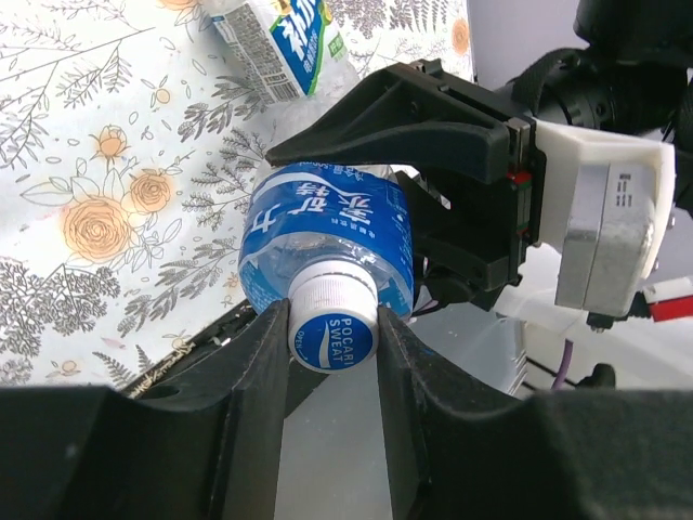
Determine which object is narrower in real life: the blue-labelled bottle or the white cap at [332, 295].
white cap

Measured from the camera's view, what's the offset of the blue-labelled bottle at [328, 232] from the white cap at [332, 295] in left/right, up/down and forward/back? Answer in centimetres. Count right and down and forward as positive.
-0.2, -2.2, +2.9

